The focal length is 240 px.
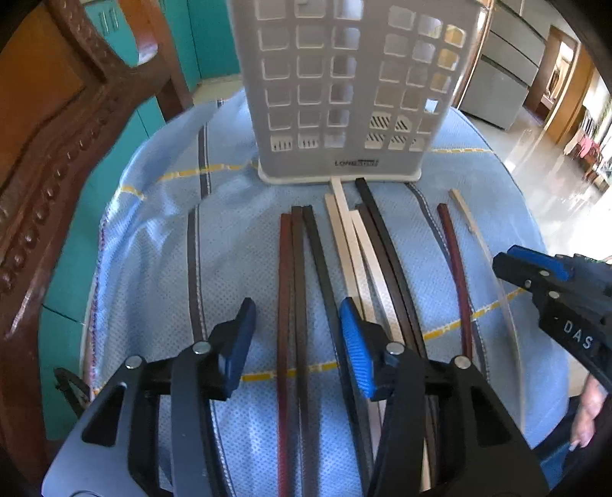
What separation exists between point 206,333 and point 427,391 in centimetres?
10.7

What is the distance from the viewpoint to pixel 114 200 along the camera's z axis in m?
0.135

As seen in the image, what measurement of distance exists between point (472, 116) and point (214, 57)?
5.917 feet

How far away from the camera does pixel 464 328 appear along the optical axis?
0.114m

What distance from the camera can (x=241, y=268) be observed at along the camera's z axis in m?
0.132

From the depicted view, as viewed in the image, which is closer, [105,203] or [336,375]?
[336,375]

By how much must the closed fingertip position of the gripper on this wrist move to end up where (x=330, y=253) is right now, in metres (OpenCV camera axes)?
(0.021, -0.031, 0.008)

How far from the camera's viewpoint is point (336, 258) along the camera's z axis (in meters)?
0.138

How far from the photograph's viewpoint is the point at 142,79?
0.132 m

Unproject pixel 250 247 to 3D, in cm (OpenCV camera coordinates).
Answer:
(-2.8, 0.1, 13.9)

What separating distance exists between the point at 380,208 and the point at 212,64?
5.044ft

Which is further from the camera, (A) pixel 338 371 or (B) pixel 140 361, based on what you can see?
(A) pixel 338 371

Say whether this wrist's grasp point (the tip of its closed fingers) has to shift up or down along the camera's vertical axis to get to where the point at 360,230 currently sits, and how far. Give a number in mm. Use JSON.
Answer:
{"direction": "up", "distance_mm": 45}

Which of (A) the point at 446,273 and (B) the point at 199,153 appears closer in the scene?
(A) the point at 446,273

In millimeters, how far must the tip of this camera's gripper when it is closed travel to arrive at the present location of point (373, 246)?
60

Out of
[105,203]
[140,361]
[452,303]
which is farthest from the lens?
[105,203]

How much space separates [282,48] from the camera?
83mm

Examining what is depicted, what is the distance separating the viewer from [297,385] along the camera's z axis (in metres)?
0.104

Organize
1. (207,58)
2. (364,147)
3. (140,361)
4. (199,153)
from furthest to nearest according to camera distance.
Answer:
(207,58) → (199,153) → (364,147) → (140,361)

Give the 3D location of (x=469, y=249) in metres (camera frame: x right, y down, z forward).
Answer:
(0.128, 0.002, 0.139)

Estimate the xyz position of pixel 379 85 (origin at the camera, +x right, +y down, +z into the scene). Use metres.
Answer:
(0.046, -0.090, 0.102)

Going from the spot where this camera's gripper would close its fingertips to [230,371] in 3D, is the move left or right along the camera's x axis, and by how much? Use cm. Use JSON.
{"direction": "left", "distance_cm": 2.3}

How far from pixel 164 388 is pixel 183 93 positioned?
293 millimetres

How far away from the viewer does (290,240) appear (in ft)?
0.464

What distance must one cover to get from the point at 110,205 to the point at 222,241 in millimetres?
98

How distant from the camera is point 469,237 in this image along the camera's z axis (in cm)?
14.4

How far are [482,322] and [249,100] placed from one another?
20.1 centimetres
